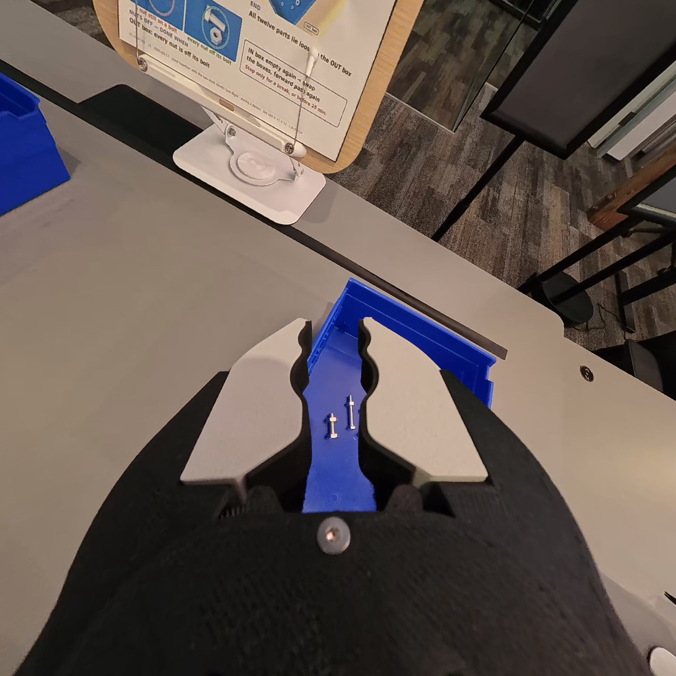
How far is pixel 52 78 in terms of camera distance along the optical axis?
0.46 m

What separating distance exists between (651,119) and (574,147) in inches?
135.67

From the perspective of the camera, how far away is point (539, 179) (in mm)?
2390

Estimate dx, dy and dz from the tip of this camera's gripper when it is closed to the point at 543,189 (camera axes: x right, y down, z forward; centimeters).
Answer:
(168.7, -121.1, 218.2)

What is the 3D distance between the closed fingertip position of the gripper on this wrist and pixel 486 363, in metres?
0.29

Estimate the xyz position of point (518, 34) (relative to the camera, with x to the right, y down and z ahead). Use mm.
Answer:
(2505, -4220, 3945)

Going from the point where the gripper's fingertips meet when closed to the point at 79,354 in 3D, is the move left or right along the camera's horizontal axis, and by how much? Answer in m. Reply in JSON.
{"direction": "left", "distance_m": 0.290}

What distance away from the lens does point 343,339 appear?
0.42 m

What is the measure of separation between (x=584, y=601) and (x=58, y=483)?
394 millimetres

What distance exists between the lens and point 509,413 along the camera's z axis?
0.46 meters

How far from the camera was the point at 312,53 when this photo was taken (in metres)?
0.30

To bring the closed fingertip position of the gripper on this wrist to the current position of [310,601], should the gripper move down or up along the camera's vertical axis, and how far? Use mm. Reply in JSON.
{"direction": "down", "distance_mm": 46}

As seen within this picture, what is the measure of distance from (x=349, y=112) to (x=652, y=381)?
96.9 cm

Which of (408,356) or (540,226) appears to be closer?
(408,356)

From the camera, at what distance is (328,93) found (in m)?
0.32

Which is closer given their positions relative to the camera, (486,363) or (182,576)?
(182,576)

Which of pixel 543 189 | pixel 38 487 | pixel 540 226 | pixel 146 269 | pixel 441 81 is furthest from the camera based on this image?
pixel 441 81

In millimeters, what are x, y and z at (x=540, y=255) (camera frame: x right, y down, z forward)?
(1381, -559, 1930)

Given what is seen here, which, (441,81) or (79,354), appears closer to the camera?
(79,354)

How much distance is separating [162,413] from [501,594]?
35.8 cm

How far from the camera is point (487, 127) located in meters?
2.52

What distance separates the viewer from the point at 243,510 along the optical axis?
0.211ft

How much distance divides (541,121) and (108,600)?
93.8 centimetres

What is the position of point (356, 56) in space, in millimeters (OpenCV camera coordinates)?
(19, -294, 296)

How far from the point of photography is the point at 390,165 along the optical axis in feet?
6.13

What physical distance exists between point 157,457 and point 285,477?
3.1cm

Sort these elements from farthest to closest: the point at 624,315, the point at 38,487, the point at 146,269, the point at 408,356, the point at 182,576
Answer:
the point at 624,315
the point at 146,269
the point at 38,487
the point at 408,356
the point at 182,576
